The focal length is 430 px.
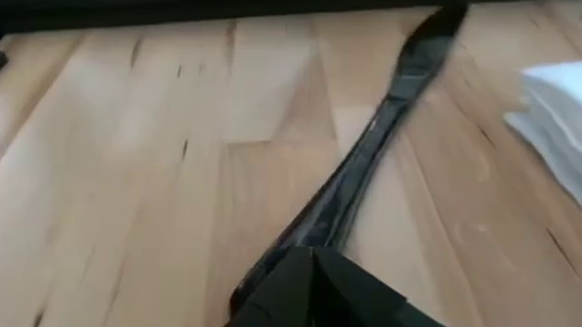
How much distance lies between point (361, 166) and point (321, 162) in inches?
0.54

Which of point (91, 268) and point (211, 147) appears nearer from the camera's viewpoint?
point (91, 268)

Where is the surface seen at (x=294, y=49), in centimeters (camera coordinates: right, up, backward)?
(0.1, 5.6, -21.6)

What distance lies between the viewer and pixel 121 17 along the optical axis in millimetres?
246

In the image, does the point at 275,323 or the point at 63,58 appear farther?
the point at 63,58

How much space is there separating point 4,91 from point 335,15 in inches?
6.83

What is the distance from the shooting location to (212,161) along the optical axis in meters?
0.15

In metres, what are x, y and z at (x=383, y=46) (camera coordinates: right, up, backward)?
(0.045, 0.056, -0.215)

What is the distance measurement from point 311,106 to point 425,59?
6.4 cm

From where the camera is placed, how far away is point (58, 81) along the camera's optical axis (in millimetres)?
200

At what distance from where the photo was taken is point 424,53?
20.8cm

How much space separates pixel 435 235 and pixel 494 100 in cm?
8.0

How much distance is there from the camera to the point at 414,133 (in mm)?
162

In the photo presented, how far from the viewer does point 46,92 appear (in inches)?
7.56

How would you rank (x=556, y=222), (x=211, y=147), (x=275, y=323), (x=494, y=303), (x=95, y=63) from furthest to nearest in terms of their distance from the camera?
(x=95, y=63)
(x=211, y=147)
(x=556, y=222)
(x=494, y=303)
(x=275, y=323)

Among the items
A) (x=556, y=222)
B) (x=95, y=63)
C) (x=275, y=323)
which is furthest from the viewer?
(x=95, y=63)

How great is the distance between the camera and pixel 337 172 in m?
0.14

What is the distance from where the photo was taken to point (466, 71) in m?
0.20

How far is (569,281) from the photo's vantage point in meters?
0.11

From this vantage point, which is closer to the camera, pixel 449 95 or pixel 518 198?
pixel 518 198

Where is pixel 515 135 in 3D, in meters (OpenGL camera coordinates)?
(0.081, 0.010, -0.159)

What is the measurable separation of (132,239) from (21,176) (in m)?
0.06
